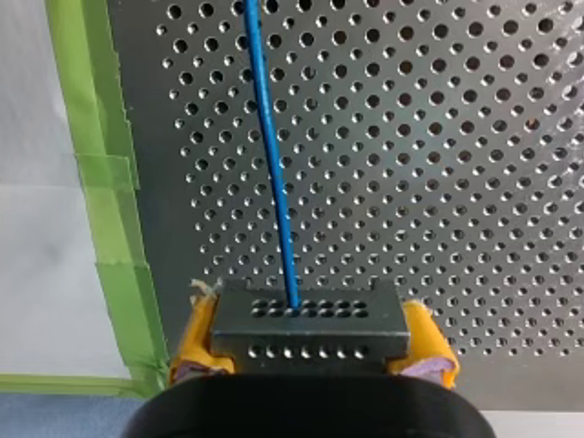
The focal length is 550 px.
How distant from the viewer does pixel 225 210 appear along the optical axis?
0.395m

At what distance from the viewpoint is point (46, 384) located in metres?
0.496

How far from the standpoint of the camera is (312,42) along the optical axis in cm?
33.6

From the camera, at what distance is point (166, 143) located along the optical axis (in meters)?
0.376

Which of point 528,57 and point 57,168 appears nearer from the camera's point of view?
point 528,57

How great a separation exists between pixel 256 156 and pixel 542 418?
0.322 meters

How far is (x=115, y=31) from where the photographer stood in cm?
34.5

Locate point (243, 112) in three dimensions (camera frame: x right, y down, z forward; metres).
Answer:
(-0.031, -0.069, 0.359)

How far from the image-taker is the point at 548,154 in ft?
1.137

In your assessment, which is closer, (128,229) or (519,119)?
(519,119)

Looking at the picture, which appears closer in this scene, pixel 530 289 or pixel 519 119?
pixel 519 119

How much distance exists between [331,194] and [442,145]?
8.0cm

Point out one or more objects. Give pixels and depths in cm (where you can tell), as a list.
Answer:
- silver perforated table (506,183): 35.9 cm
- dark grey rectangular connector block (311,320)
- thin blue cable (272,165)

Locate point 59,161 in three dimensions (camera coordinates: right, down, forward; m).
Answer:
(-0.163, -0.040, 0.392)

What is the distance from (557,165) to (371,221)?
124 mm

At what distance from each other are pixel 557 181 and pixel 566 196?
1.2 cm

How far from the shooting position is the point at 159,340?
0.461m

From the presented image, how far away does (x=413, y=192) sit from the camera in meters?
0.371
